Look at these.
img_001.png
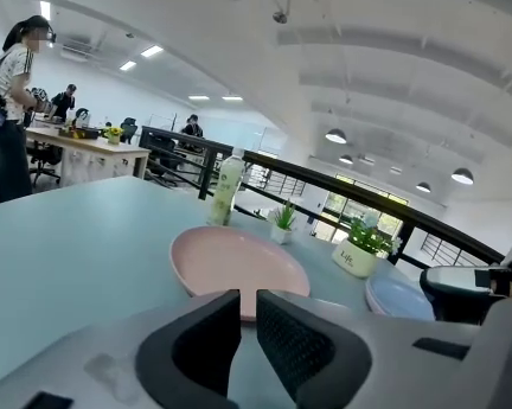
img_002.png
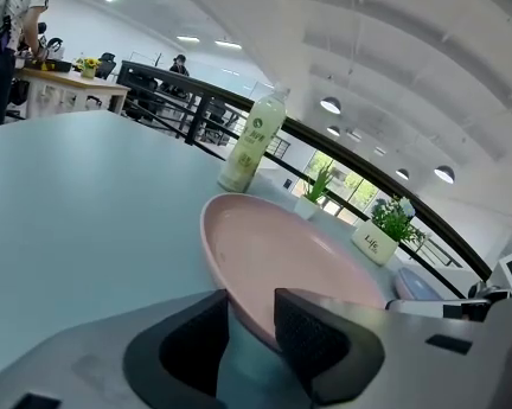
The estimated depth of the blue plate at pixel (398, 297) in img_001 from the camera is 0.366 meters.
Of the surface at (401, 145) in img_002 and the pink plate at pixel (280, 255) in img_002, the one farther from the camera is the surface at (401, 145) in img_002.
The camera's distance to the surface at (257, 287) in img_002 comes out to 0.144 meters.
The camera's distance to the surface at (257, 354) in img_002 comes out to 0.109 meters.
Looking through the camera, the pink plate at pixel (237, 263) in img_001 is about 0.337 meters away.
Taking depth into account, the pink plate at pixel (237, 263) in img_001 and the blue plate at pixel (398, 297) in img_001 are 0.427 meters apart.
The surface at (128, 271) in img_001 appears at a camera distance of 0.220 meters.
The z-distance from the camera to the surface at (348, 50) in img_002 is 3.004 meters.
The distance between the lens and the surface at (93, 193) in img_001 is 0.386 meters.
